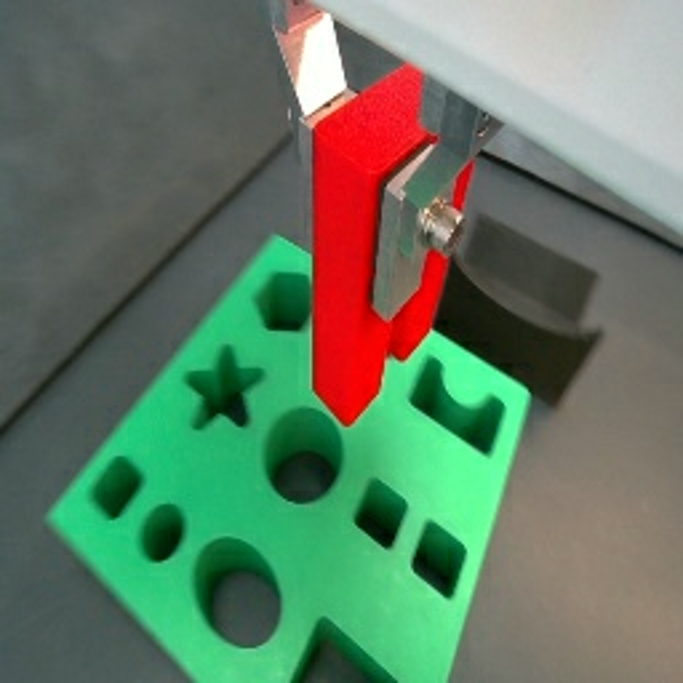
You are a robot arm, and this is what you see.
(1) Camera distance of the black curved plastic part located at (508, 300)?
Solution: 15.6 inches
